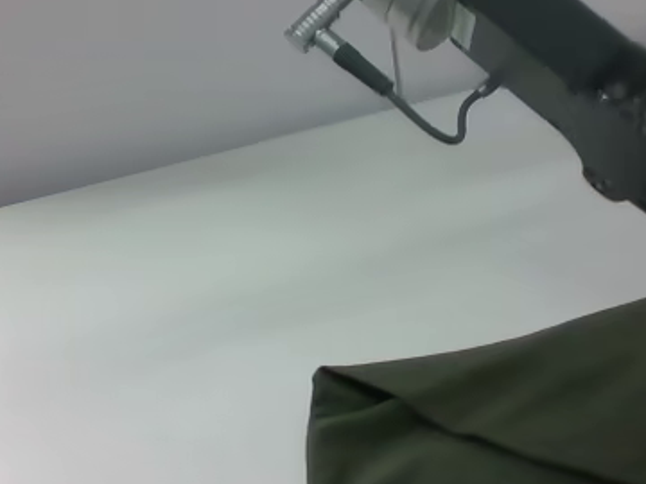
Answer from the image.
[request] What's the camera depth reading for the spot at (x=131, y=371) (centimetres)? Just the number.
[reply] 57.2
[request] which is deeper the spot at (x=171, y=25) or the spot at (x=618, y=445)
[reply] spot at (x=171, y=25)
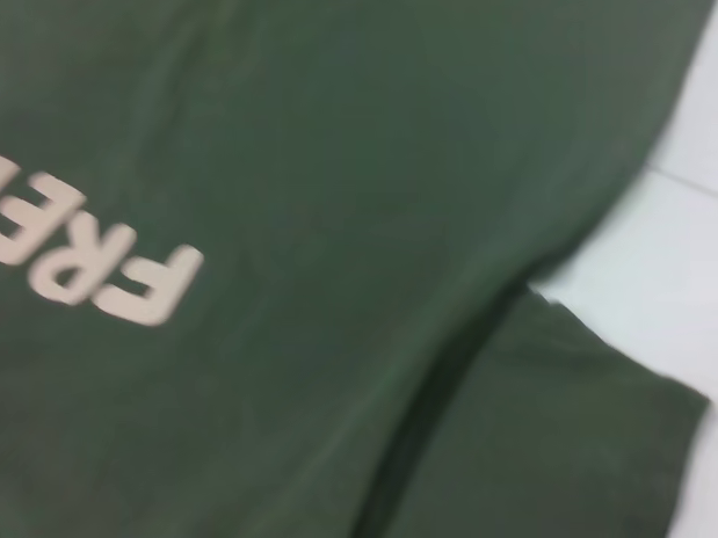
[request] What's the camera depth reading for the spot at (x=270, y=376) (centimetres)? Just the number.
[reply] 32.0
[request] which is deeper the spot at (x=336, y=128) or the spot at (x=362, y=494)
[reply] spot at (x=336, y=128)
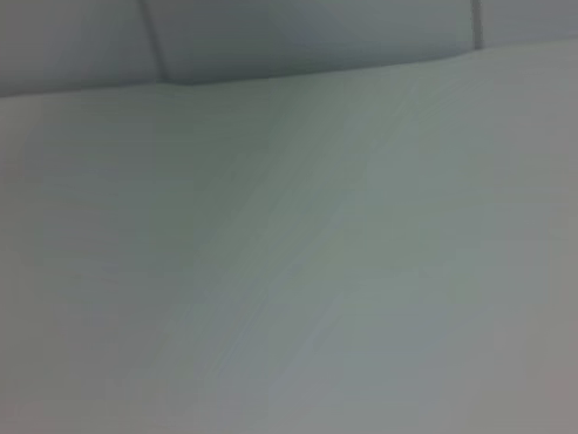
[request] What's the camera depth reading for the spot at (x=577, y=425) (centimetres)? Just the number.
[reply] 34.3
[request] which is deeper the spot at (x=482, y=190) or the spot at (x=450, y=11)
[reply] spot at (x=450, y=11)
